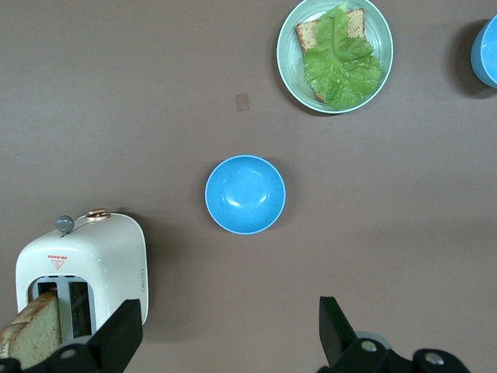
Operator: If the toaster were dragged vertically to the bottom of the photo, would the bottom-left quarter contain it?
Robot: Yes.
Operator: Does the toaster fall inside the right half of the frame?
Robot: No.
